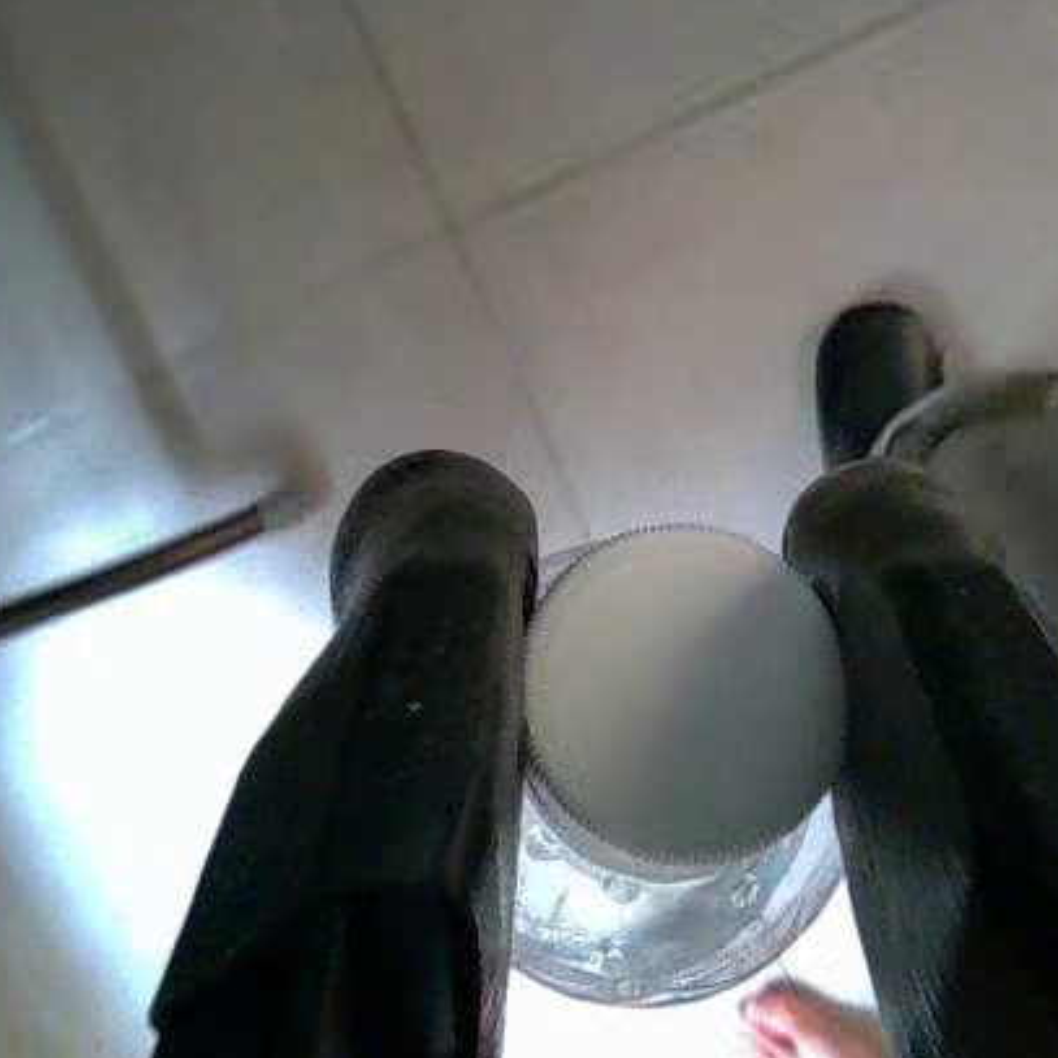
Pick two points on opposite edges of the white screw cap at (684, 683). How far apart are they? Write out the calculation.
Real span ≈ 2.7 cm
Endpoints: (684, 531), (684, 864)
Span in pixels = 864 − 531 = 333 px
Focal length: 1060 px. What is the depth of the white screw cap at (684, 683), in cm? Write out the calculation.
Distance = focal length × real span ÷ span in pixels = 1060 × 2.7 ÷ 333 = 8.6 cm
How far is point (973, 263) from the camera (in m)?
0.59
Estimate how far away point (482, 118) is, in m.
0.61
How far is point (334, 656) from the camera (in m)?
0.07
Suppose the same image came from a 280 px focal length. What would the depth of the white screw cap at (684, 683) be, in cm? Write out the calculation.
Distance = focal length × real span ÷ span in pixels = 280 × 2.7 ÷ 333 = 2.3 cm
